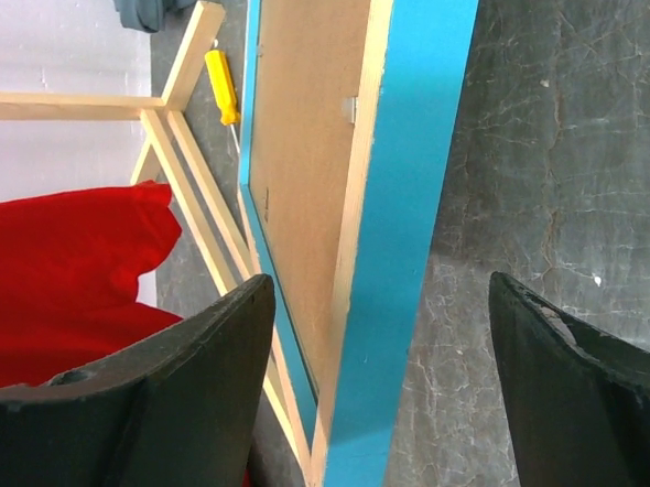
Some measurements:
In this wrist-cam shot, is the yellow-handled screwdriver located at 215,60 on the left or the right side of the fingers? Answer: Left
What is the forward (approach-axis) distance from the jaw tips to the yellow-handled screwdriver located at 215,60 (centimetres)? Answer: 31.1 centimetres
